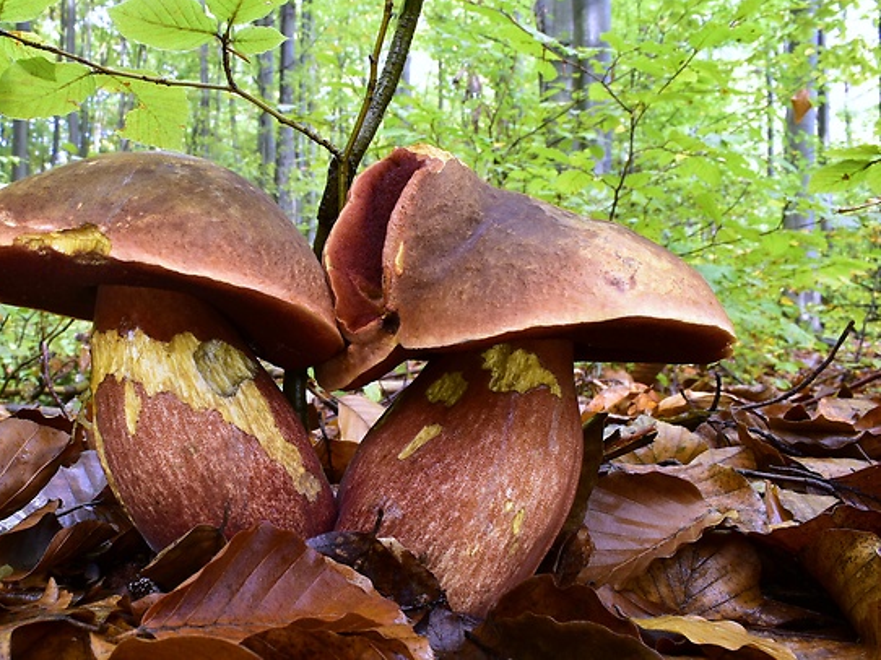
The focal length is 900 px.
How far into the scene is the mushroom stem located at (473, 467), counting from the camera (inches)?
=> about 10.9 inches
Which is farther out, the fallen leaf located at (275, 594) or the branch located at (148, 78)?
=> the branch
camera to the mushroom located at (486, 358) distance pls
Use inches.
=> about 11.4 inches
